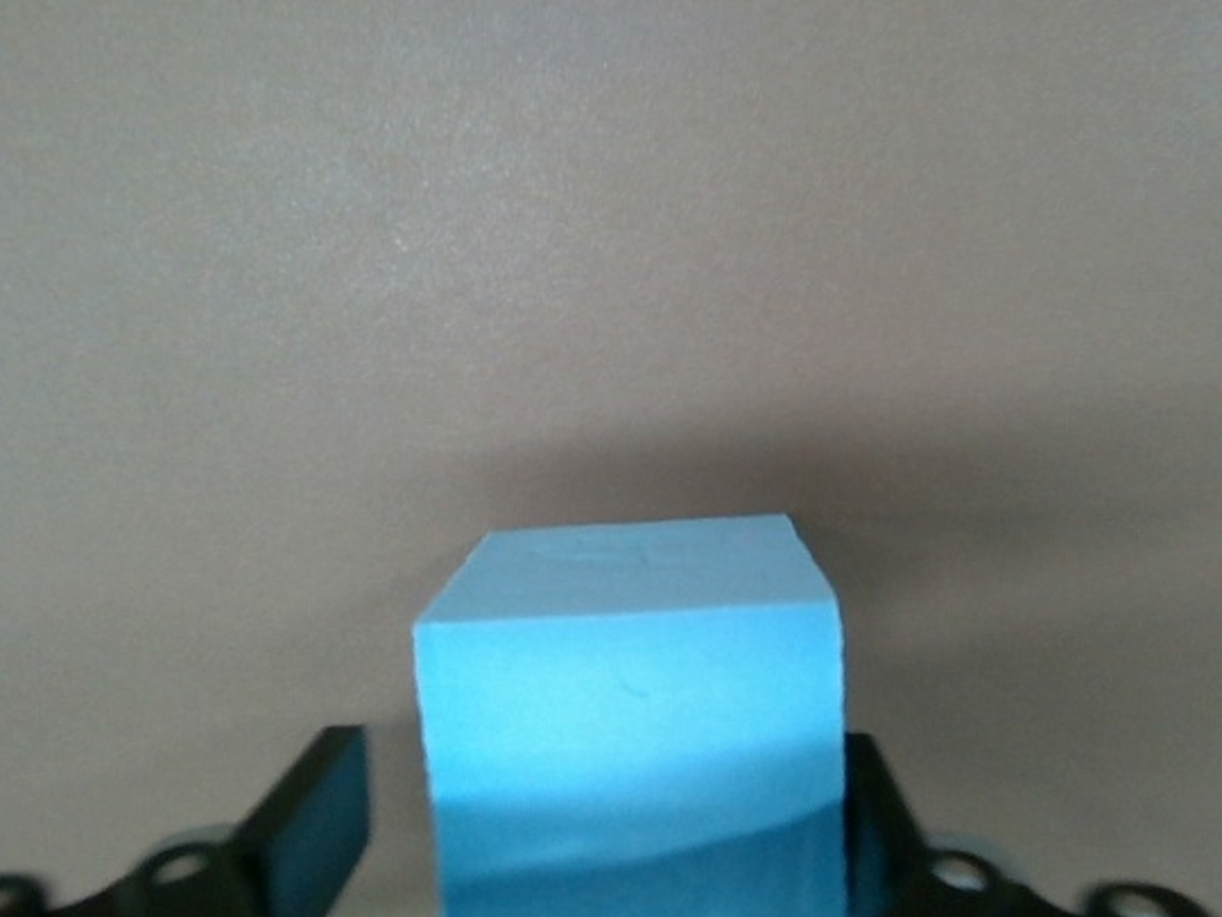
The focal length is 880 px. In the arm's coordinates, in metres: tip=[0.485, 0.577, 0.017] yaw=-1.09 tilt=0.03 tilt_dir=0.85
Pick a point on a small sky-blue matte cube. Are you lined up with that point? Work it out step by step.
Small sky-blue matte cube: pixel (627, 741)
Going straight down, the gripper lands at: (606, 757)
Error right in the image: about 0.006 m
Error up in the image: about 0.020 m
Image right, in the arm's axes = (cos(yaw), sin(yaw)) = (cos(-1.09), sin(-1.09)) = (0.462, -0.887)
Image up, in the arm's axes = (-sin(yaw), cos(yaw)) = (0.887, 0.462)
Move = error right * image right + error up * image up = 0.006 * (0.462, -0.887) + 0.020 * (0.887, 0.462) = (0.021, 0.004) m
Target = tip + move = (0.485, 0.577) + (0.021, 0.004) = (0.506, 0.581) m
Length of the move = sqrt(0.021^2 + 0.004^2) = 0.021 m
Lined up (within 0.02 m)? 0.021 >= 0.02, so no
